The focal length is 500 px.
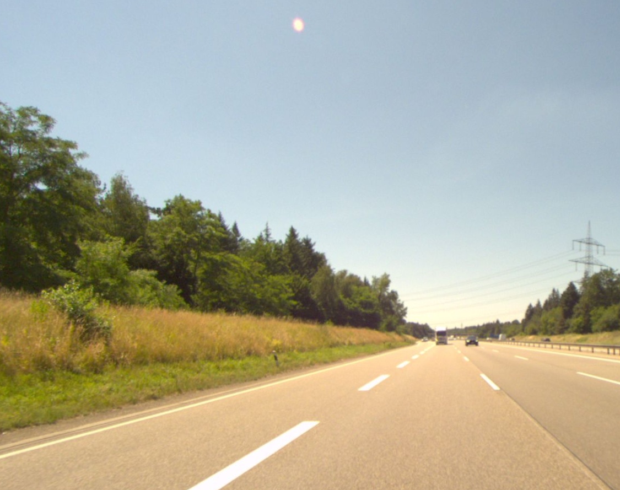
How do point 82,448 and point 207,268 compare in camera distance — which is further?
point 207,268

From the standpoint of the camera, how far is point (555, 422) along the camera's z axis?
814cm

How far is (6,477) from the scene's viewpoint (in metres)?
6.91

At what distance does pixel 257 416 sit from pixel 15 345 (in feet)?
21.2

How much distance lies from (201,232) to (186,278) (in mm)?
5674

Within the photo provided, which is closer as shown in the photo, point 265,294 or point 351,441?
point 351,441

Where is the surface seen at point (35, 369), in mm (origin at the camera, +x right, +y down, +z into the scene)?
(-6487, 3172, 13576)

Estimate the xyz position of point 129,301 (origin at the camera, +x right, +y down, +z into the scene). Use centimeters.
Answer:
(-1133, 404, 3601)

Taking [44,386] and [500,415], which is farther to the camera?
[44,386]

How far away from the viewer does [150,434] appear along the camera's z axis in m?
9.51

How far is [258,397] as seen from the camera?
14965 millimetres

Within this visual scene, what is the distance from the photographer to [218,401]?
14.1m

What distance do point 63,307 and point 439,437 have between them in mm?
13261

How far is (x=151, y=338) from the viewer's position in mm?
19165

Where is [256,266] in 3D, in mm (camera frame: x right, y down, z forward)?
(-5591, 2954, 62410)

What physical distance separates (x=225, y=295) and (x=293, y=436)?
202 feet

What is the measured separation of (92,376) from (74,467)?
772cm

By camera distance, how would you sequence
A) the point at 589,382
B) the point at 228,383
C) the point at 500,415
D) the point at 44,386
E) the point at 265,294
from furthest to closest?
the point at 265,294, the point at 228,383, the point at 589,382, the point at 44,386, the point at 500,415

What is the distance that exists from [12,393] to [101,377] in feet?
9.82

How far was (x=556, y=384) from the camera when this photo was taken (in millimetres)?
14210

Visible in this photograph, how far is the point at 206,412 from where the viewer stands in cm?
1208

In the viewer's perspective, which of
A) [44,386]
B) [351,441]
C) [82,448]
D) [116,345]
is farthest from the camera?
[116,345]

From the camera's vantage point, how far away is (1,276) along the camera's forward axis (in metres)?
28.1
